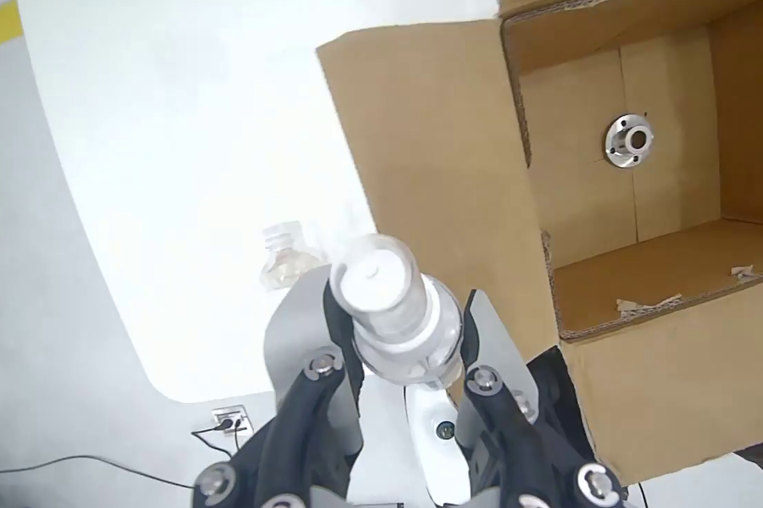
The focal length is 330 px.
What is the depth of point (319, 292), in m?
0.116
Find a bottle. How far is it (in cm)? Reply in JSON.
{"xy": [289, 258], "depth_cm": 36.2}
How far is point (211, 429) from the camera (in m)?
1.160
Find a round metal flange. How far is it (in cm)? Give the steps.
Position in the image: (629, 136)
Endpoints: (621, 166), (636, 114)
Span in the image = √((636 − 621)² + (166 − 114)²) = 54 px
True span ≈ 5.5 cm
Distance from the camera = focal length × true span ÷ span in the image = 330 × 5.5 ÷ 54 = 33.6 cm
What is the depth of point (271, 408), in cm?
115.6
